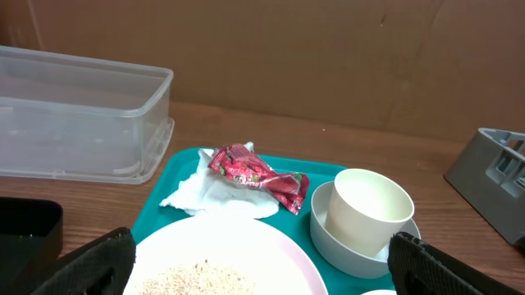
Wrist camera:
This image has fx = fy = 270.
How much space is there between your fingertips and the red wrapper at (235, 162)? Reply in plain English.

About 239 mm straight-line.

What's the approach distance from the fingertips to the white napkin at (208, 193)? Reply in plain English.

Close to 204 mm.

Estimate how much forward motion is left before the fingertips draw level with the plate at (239, 242). Reply in plain English.

About 140 mm.

